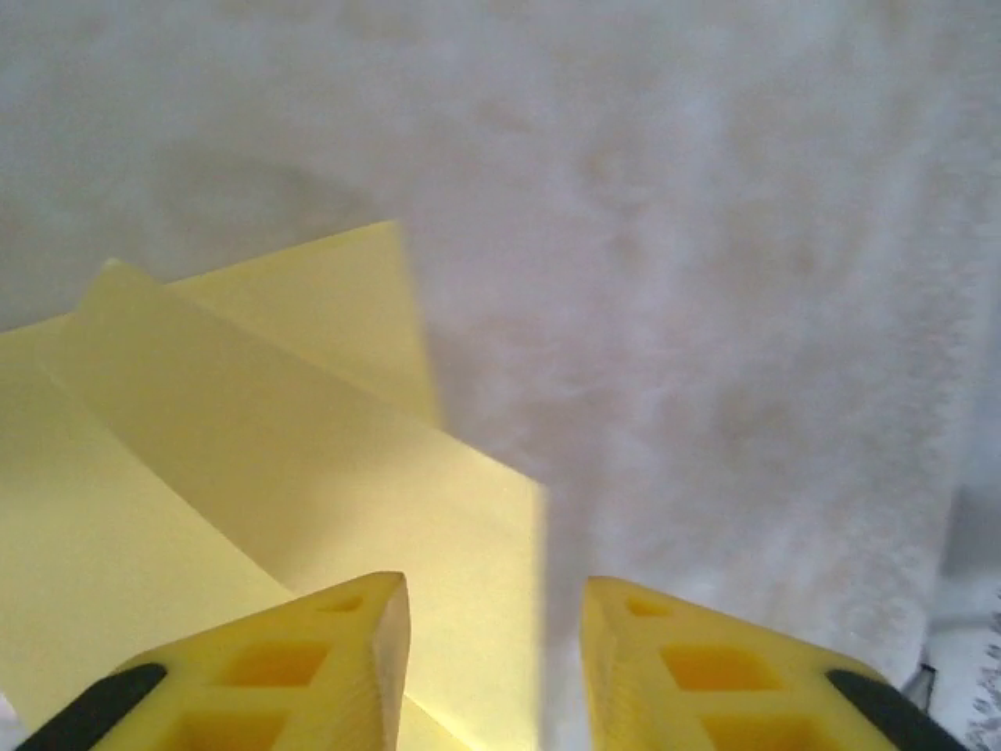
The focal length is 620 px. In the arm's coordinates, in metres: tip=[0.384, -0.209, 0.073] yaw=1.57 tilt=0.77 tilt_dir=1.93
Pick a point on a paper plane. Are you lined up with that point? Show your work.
Paper plane: pixel (268, 454)
Going straight down, the gripper lands at: (305, 485)
Offset right in the picture ≈ -0.008 m
Offset up in the picture ≈ 0.009 m
Picture right, in the arm's axes = (cos(yaw), sin(yaw)) = (cos(1.57), sin(1.57)) = (0.001, 1.000)
Picture up, in the arm's axes = (-sin(yaw), cos(yaw)) = (-1.000, 0.001)
Move = offset right * picture right + offset up * picture up = -0.008 * (0.001, 1.000) + 0.009 * (-1.000, 0.001) = (-0.009, -0.008) m
Goal = tip + move = (0.384, -0.209) + (-0.009, -0.008) = (0.375, -0.217) m
Distance to move = sqrt((-0.009)^2 + (-0.008)^2) = 0.012 m
Lined up (within 0.02 m)? 0.012 < 0.02, so yes
